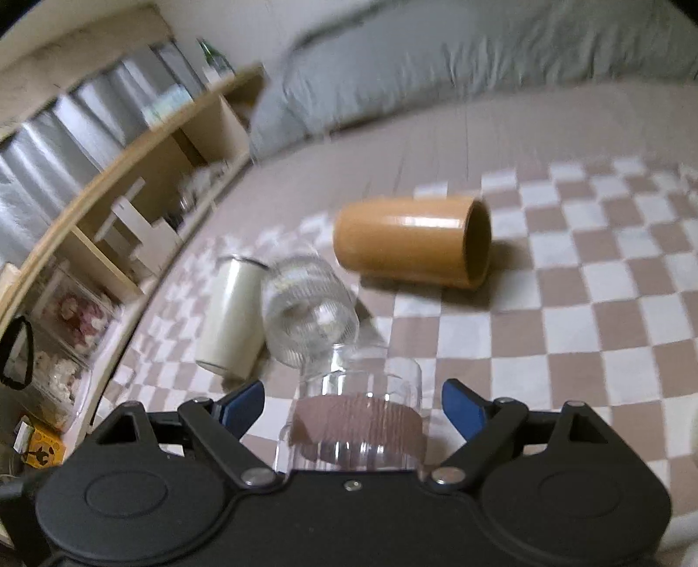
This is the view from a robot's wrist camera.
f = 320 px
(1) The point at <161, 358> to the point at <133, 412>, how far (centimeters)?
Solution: Just about 39.9 cm.
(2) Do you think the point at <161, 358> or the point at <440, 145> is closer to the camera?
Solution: Going with the point at <161, 358>.
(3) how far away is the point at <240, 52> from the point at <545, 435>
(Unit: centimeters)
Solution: About 156.3 cm apart.
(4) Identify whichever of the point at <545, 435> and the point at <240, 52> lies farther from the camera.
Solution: the point at <240, 52>
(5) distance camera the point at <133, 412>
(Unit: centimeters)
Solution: Roughly 7.5 cm from the viewpoint.
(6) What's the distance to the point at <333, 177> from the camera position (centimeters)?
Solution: 68.8 cm from the camera.
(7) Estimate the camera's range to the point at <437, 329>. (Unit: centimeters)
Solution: Maybe 24.1 cm.
